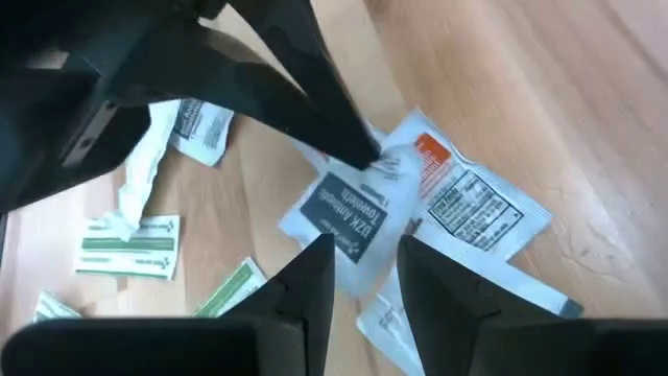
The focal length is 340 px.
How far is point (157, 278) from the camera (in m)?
0.180
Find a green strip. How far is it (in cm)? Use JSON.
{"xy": [235, 282], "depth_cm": 15.7}
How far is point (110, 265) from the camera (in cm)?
20.0
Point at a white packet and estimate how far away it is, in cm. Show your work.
Pixel: (481, 210)
Endpoints: (433, 224), (479, 165)
Apparent size = √((479 − 433)² + (224 − 165)²) = 75 px
Actual size ≈ 2.7 cm
Depth = focal length × actual size / apparent size = 340 × 2.7 / 75 = 12.2 cm
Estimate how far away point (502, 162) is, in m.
0.120
